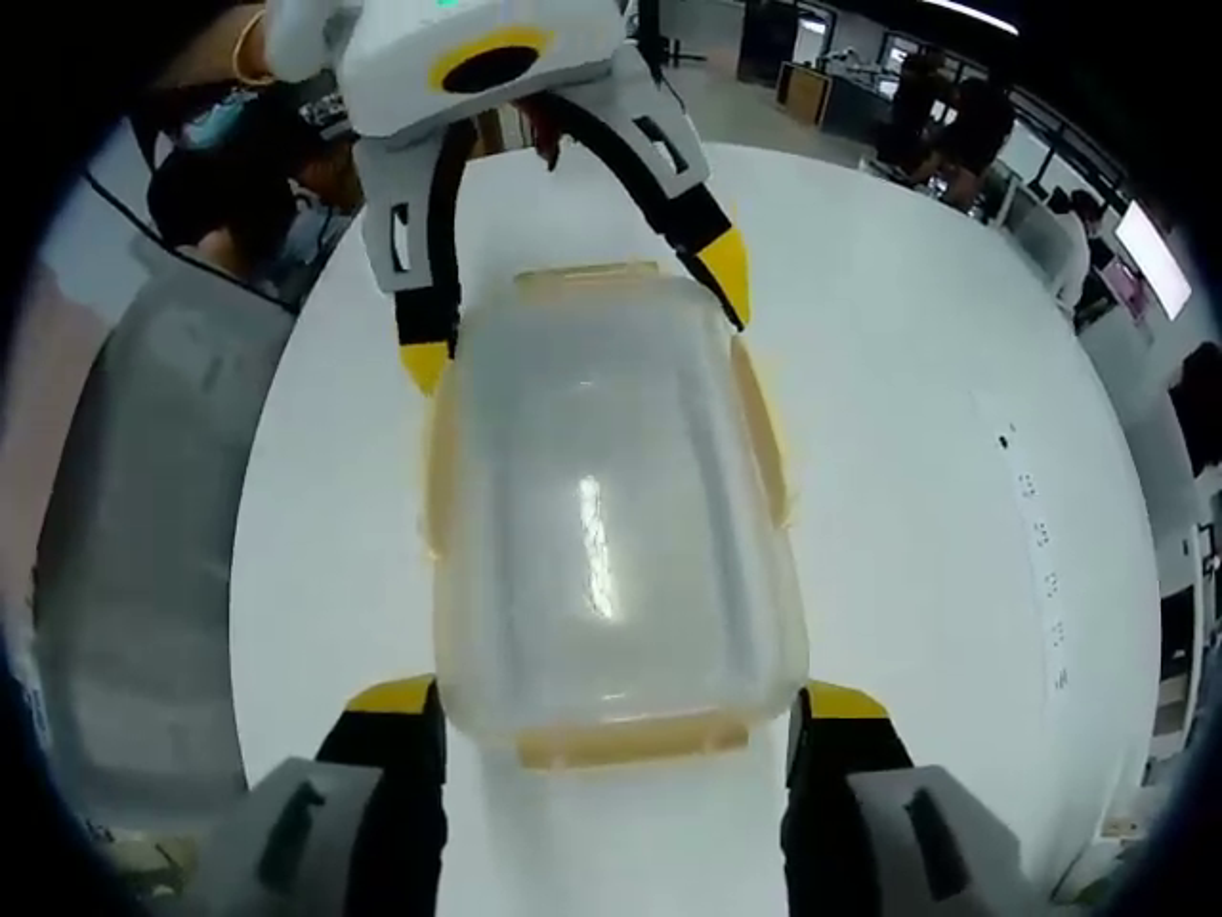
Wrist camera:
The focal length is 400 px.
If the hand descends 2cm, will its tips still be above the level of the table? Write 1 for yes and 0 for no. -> 1
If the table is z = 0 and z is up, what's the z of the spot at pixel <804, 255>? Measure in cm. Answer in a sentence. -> Its height is 0.0cm.
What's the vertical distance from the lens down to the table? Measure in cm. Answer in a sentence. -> The camera is at 18.2cm.
